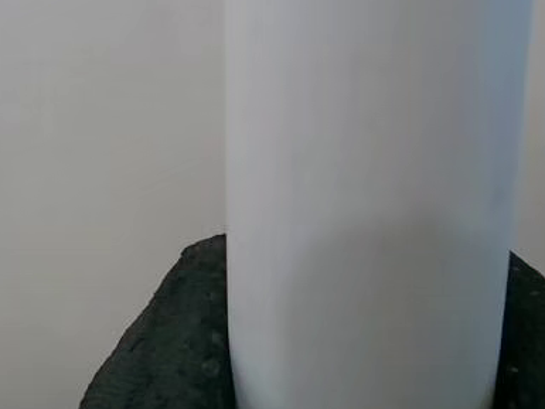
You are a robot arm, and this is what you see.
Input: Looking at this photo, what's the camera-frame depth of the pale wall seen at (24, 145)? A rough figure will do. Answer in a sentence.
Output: The camera is 0.41 meters from the pale wall seen at (24, 145).
